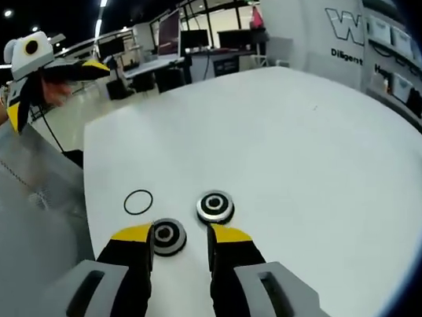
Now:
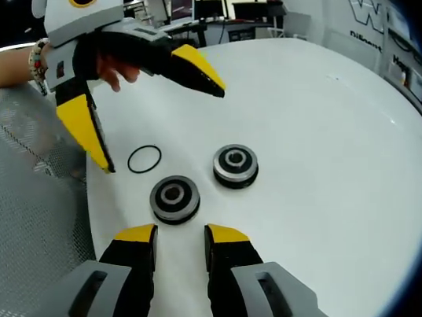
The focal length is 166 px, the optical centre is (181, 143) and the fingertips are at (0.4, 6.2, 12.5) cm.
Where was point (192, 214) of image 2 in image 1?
[181, 247]
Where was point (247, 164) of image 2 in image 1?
[224, 206]
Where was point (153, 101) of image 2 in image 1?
[143, 145]
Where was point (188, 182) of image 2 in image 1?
[176, 223]
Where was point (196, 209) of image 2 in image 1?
[183, 244]
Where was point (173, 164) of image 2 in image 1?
[163, 206]
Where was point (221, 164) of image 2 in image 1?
[202, 207]
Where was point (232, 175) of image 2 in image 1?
[212, 217]
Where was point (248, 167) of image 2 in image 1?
[225, 209]
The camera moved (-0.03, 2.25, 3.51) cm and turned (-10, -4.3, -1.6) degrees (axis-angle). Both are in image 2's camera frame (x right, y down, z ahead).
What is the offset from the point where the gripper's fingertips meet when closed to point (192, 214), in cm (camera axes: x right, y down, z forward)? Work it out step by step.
In image 1: (181, 247)
Lens distortion: too large to triangulate
Depth: about 12.8 cm
Right of the camera: about 0.9 cm
Down from the camera: about 5.8 cm
Offset = (right, down, depth) - fingertips = (0.9, 5.8, 12.8) - (0.4, 6.2, 12.5) = (0.5, -0.4, 0.3) cm
Would the fingertips close on that exact spot? yes
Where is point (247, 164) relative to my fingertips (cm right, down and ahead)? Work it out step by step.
In image 1: (224, 206)
Lens distortion: small
Without the rotation = (224, 206) rotated by (10, 4.3, 1.6) degrees = (234, 177)
Parallax in x = 234 - 247 = -13 px
Pixels from centre = 234 - 181 = 53 px
Depth = (focal length * move right - pixels from centre * move ahead) / parallax = (166 * (-0.03) - 53 * 3.51) / (-13) = (-4.98 - 186.03) / (-13) = -191.01 / (-13) = 14.7 cm
Right of the camera: about 6.3 cm
Down from the camera: about 1.9 cm
Offset = (right, down, depth) - fingertips = (6.3, 1.9, 14.7) - (0.4, 6.2, 12.5) = (5.9, -4.3, 2.2) cm
Would the fingertips close on that exact spot? no
